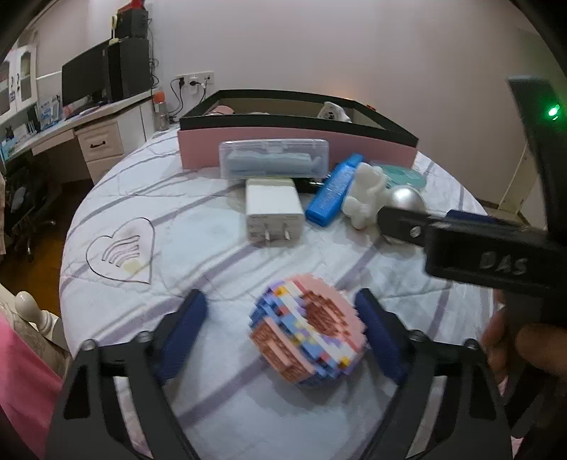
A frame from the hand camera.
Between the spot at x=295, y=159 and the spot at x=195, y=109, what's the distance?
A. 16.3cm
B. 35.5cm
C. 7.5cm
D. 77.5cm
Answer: A
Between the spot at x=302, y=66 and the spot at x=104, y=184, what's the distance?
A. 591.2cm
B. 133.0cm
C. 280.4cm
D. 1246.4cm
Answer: B
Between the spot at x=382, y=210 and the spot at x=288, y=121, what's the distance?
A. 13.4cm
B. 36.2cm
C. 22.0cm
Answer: A
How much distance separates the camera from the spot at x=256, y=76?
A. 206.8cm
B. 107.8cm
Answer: B
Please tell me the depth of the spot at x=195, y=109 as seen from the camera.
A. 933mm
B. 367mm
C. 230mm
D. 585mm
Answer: C
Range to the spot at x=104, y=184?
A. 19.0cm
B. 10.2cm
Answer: A
